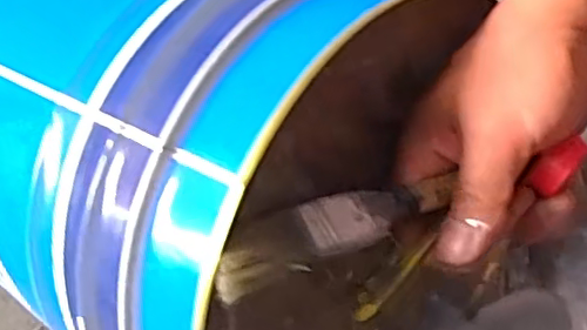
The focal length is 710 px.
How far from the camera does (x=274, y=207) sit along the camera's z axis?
279 millimetres

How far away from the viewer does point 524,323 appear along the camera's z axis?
40.8 cm

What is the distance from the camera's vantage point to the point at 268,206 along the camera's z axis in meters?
0.276

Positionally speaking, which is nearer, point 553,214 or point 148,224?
point 148,224

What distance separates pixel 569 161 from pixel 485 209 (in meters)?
0.042

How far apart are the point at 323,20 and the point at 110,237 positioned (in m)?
0.127

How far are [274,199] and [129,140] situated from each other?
0.062m

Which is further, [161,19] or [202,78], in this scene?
[161,19]

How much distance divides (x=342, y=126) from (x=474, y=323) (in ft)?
0.573

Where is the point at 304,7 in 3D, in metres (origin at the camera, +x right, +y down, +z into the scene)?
(0.005, -0.066, 0.298)

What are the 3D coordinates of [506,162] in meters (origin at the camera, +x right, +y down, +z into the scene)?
(0.083, -0.001, 0.279)

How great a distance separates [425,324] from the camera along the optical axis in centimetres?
40.5

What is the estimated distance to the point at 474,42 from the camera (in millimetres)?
297

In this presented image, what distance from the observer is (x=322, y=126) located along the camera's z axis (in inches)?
11.38

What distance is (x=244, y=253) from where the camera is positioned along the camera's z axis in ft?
0.830

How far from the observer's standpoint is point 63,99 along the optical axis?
31.7 cm

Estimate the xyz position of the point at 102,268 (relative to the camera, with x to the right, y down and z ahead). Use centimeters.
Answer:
(-8.1, 4.4, 29.6)

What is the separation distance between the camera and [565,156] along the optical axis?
29.5 cm

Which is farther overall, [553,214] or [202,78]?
[553,214]

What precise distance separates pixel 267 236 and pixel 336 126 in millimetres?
63

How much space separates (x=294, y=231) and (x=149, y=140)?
0.067 m
